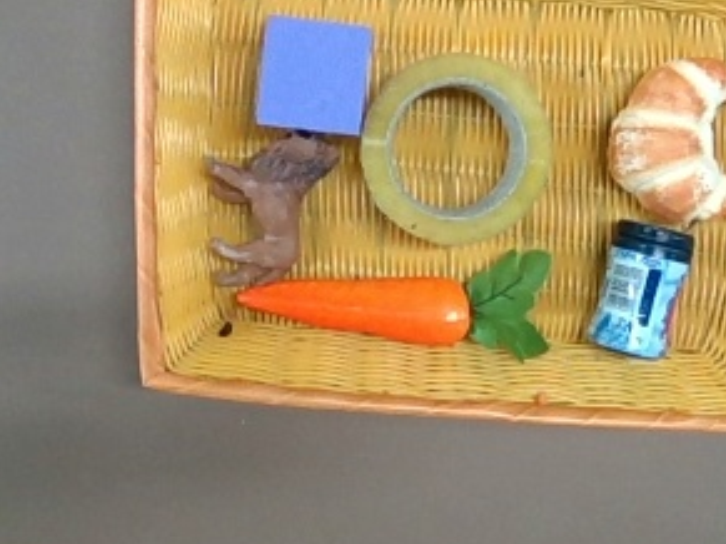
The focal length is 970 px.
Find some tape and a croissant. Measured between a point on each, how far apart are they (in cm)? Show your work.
Tape: at (497, 83), depth ≈ 55.9 cm
Croissant: at (659, 143), depth ≈ 56.4 cm
Offset in the image plane ≈ 10.1 cm
Depth offset = 56.4 - 55.9 = 0.5 cm
Straight-line distance = √(offset in the image plane² + depth offset²) = √(10.1² + 0.5²) = 10.1 cm
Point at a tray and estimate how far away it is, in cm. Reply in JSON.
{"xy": [582, 1], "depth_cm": 59.4}
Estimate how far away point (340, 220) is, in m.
0.61
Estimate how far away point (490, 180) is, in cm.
61.2
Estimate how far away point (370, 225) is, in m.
0.61
